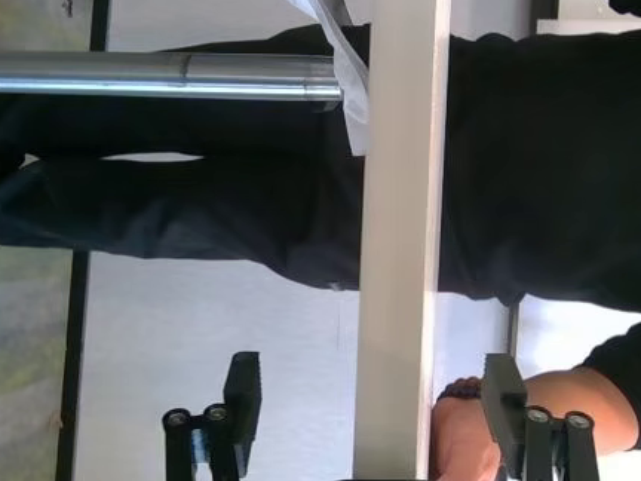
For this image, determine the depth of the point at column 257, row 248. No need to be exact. 76 centimetres.
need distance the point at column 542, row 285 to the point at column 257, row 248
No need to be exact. 35 centimetres.
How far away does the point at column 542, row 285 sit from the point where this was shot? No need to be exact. 65 centimetres.
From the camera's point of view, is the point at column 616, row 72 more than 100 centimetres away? No.
